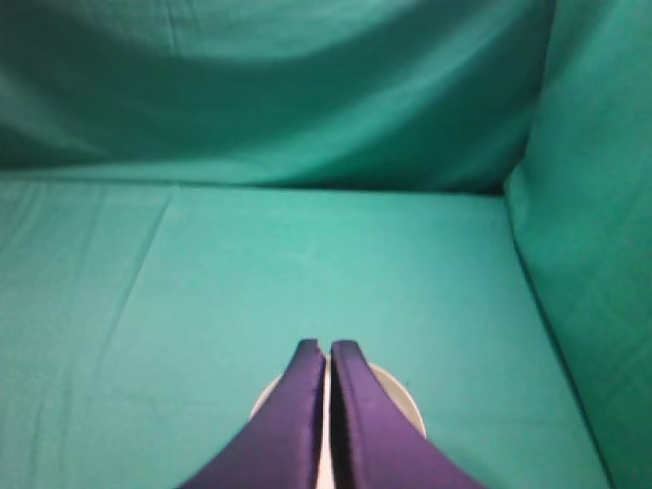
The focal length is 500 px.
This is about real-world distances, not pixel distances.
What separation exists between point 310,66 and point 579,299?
0.43 m

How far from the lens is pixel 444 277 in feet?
2.23

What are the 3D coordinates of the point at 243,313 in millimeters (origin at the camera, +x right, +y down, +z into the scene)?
(-110, 114, 651)

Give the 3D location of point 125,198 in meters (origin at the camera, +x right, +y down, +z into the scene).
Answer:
(-0.327, -0.045, 0.812)

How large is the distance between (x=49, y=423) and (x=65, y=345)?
10.1cm

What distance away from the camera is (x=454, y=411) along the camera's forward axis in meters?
0.55

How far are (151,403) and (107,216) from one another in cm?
33.9

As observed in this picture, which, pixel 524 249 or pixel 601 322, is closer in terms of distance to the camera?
pixel 601 322

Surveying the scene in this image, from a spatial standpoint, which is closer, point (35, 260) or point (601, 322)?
point (601, 322)

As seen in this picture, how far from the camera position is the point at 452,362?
1.948 ft

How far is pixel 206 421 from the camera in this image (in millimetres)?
555

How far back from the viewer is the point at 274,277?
69.0 cm

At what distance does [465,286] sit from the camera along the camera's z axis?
0.67 m

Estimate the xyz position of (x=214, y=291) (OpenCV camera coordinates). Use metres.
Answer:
(-0.154, 0.089, 0.678)

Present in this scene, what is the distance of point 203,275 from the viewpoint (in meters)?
0.70

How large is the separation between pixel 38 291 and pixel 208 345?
26.4 cm

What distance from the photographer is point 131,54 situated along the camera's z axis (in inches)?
25.86

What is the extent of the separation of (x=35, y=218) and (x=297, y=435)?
84.7 centimetres

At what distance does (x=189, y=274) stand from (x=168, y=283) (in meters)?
0.03

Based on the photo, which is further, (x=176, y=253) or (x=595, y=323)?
(x=176, y=253)

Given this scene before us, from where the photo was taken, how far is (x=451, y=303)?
0.65 m
